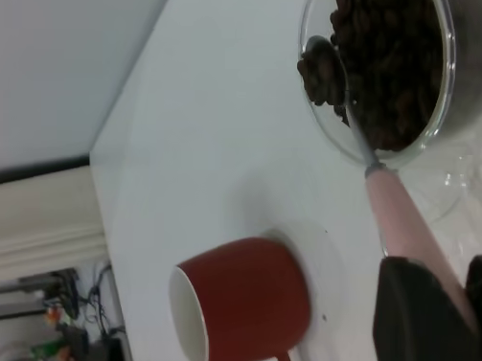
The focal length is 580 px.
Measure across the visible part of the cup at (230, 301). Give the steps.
Physical span: about 11.0 cm
Endpoints: (171, 301), (309, 301)
Span in the image = 309 - 171 = 138 px
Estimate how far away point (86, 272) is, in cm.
169.6
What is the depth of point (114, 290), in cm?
143.9
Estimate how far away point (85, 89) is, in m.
0.793
